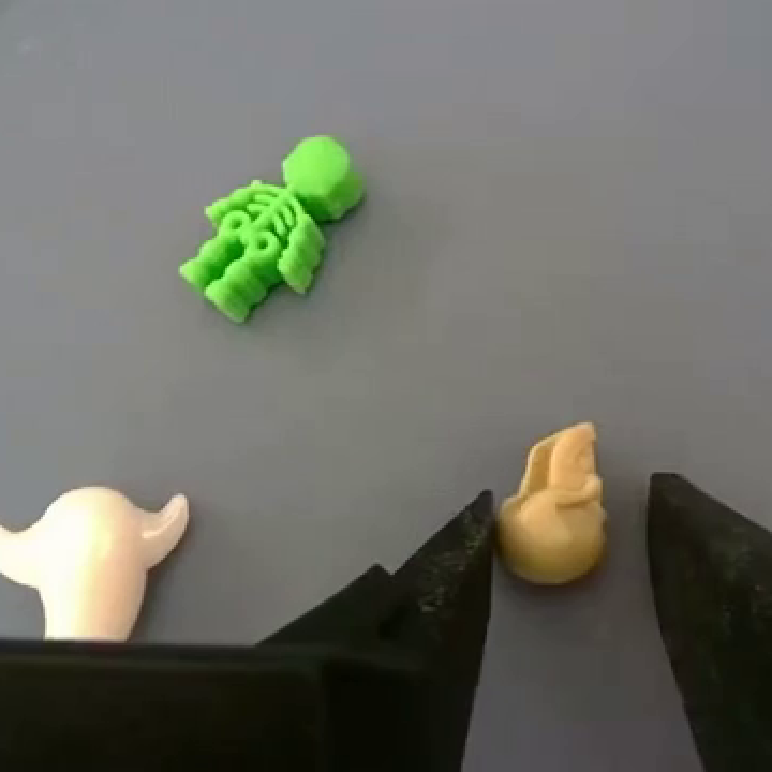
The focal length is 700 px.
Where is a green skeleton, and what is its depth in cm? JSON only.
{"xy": [266, 228], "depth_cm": 11.5}
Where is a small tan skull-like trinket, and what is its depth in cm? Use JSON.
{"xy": [550, 515], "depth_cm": 9.6}
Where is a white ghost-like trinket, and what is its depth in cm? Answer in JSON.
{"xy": [82, 552], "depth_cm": 9.9}
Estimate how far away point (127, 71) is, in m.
0.14
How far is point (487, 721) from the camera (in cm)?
10.1
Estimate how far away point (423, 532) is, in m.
0.11
